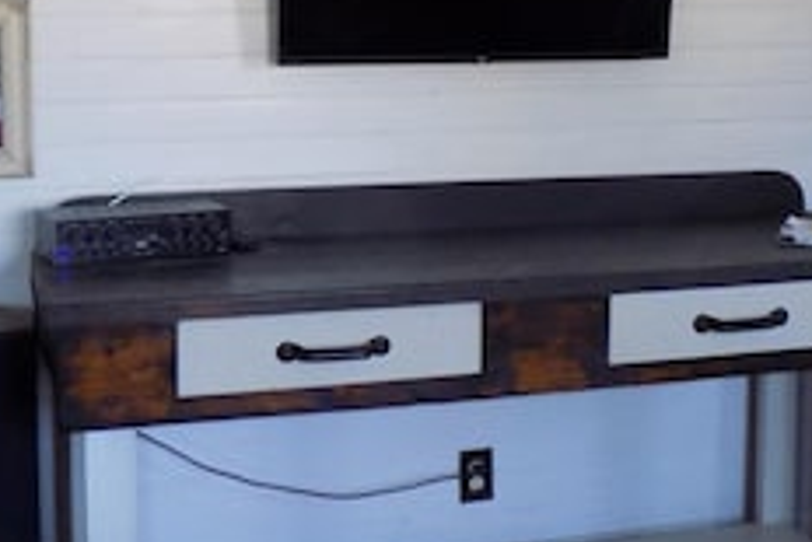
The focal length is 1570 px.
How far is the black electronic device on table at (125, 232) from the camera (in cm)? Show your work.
Opposite edges: (36, 234), (234, 225)
Actual size ~ 38.2 cm
Size in pixels = sqrt((234 - 36)**2 + (234 - 225)**2) = 198 px
Depth = focal length * actual size / size in pixels = 1570 * 38.2 / 198 = 302.9 cm
